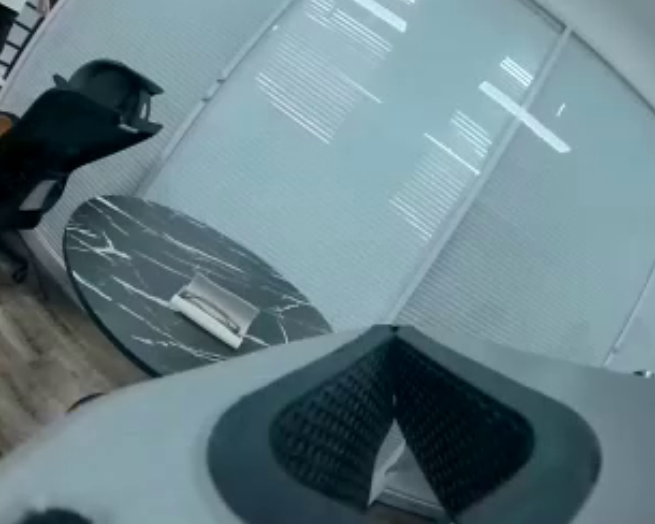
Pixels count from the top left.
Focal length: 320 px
Question: Using depth, how far is the case at x=211, y=312 from the spot at pixel x=449, y=20? Use a full sentence.
Answer: The segment joining the case at x=211, y=312 and the spot at pixel x=449, y=20 has a length of 137.7 cm.

Question: Using depth, how far is the spot at pixel x=89, y=147 from the spot at pixel x=439, y=202? Use a full sentence.
Answer: The segment joining the spot at pixel x=89, y=147 and the spot at pixel x=439, y=202 has a length of 125.5 cm.

Question: Using depth, how far is the spot at pixel x=602, y=26 from the spot at pixel x=514, y=33? Use a full sentence.
Answer: The segment joining the spot at pixel x=602, y=26 and the spot at pixel x=514, y=33 has a length of 55.6 cm.

Question: Using depth, how far is the spot at pixel x=542, y=175 from the spot at pixel x=187, y=183? Use a full sentence.
Answer: The segment joining the spot at pixel x=542, y=175 and the spot at pixel x=187, y=183 has a length of 145.3 cm.

Question: distance camera the spot at pixel x=449, y=20
Use a full sentence.
Answer: Measured from the camera, the spot at pixel x=449, y=20 is 103.9 cm away.

Question: How far does the case at x=211, y=312 lie from the point of view of this shot? Use a full sentence.
Answer: The range from the camera to the case at x=211, y=312 is 70.5 cm.

Question: So how far away from us is the spot at pixel x=187, y=183 in this picture? Use a full sentence.
Answer: The camera sees the spot at pixel x=187, y=183 at a depth of 124.0 cm.

Question: Can you tell if the spot at pixel x=439, y=202 is more than 50 cm away from the camera?
Answer: Yes.

